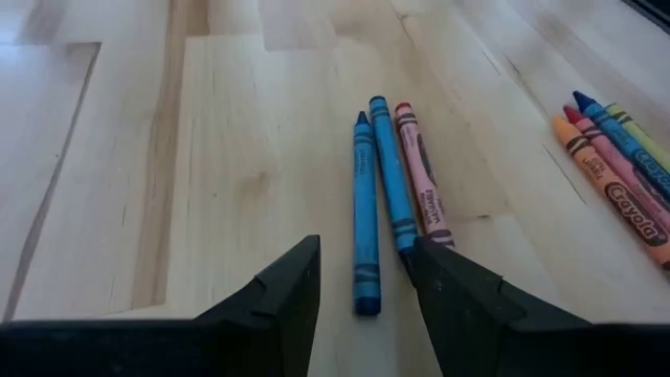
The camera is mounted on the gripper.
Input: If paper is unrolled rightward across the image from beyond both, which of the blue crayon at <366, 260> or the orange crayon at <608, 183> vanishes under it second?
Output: the orange crayon
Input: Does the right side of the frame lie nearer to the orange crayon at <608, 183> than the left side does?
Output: yes
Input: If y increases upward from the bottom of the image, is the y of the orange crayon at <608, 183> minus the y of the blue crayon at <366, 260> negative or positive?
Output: positive
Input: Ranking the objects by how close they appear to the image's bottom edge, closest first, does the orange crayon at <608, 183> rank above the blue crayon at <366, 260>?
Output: no
